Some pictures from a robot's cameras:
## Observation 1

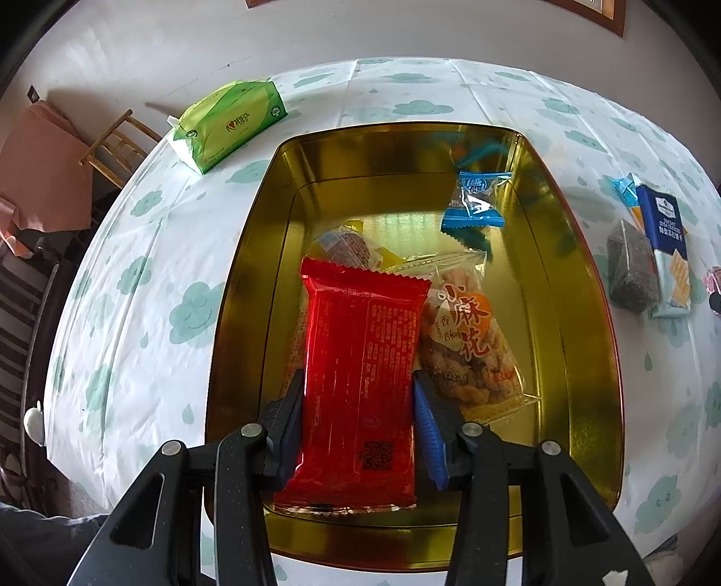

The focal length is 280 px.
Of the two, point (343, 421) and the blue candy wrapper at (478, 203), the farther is the blue candy wrapper at (478, 203).
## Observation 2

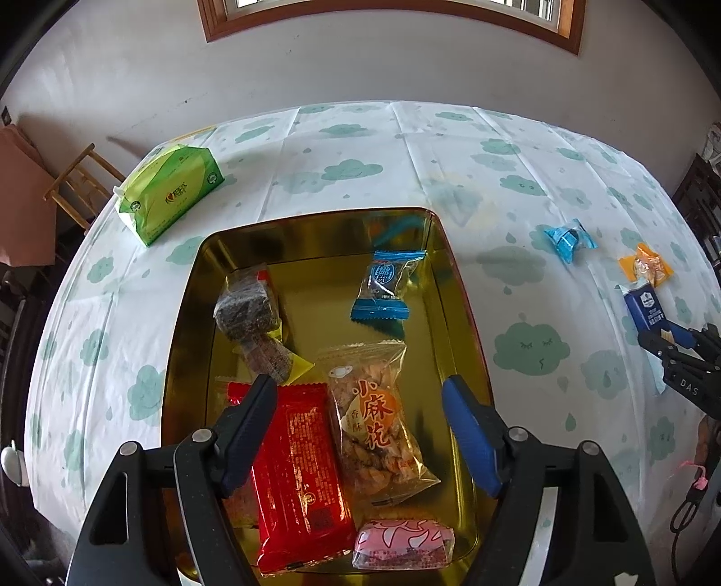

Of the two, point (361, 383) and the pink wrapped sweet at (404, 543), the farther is point (361, 383).
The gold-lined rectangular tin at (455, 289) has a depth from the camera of 0.158 metres.
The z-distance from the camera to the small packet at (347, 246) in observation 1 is 0.148 metres.
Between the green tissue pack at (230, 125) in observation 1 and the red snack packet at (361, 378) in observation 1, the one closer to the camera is the red snack packet.
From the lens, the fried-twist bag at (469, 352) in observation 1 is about 0.119 metres away.
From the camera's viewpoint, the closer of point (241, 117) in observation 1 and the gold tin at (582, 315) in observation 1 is the gold tin at (582, 315) in observation 1.
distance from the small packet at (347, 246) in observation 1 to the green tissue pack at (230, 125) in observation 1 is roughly 0.236 metres
